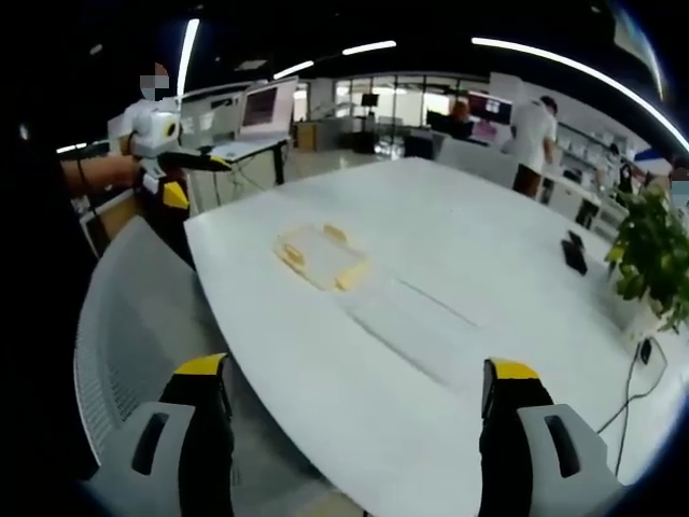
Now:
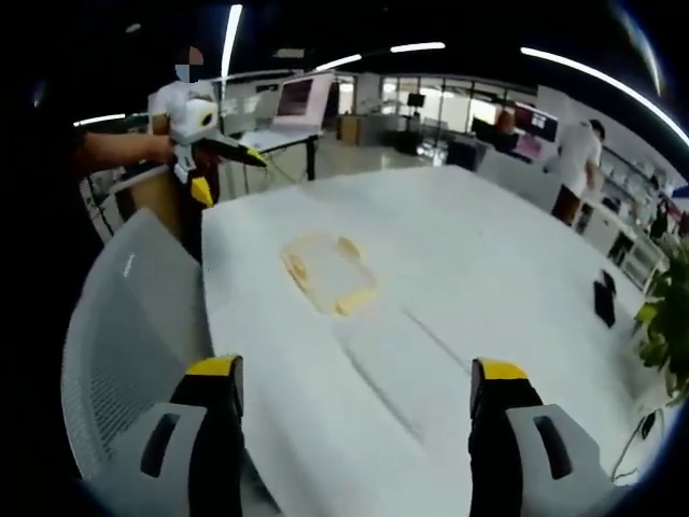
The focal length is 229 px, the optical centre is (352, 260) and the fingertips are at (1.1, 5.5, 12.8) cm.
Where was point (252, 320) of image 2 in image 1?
[257, 305]
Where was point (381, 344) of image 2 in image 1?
[385, 309]
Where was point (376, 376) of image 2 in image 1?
[388, 337]
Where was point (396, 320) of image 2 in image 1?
[394, 288]
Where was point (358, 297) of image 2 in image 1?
[354, 273]
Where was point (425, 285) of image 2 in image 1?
[412, 258]
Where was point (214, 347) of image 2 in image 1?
[224, 335]
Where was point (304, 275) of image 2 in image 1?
[300, 259]
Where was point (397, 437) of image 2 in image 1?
[421, 385]
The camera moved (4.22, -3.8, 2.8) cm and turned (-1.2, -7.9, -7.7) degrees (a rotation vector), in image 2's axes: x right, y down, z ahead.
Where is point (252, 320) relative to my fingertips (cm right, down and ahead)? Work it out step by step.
Match in image 1: (257, 305)
Lens distortion: too large to triangulate
Estimated depth ≈ 29.1 cm
Right of the camera ≈ -14.1 cm
Down from the camera ≈ 8.4 cm
Offset = (right, down, depth) - fingertips = (-14.1, 8.4, 29.1) - (1.1, 5.5, 12.8) = (-15.2, 2.9, 16.3) cm
Would closing now pinch that exact spot? no
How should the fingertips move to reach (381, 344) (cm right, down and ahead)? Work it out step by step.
Match in image 1: (385, 309)
Lens distortion: too large to triangulate
Estimated depth ≈ 27.4 cm
Right of the camera ≈ 3.6 cm
Down from the camera ≈ 10.6 cm
Offset = (right, down, depth) - fingertips = (3.6, 10.6, 27.4) - (1.1, 5.5, 12.8) = (2.5, 5.1, 14.6) cm
Would closing now pinch that exact spot? no
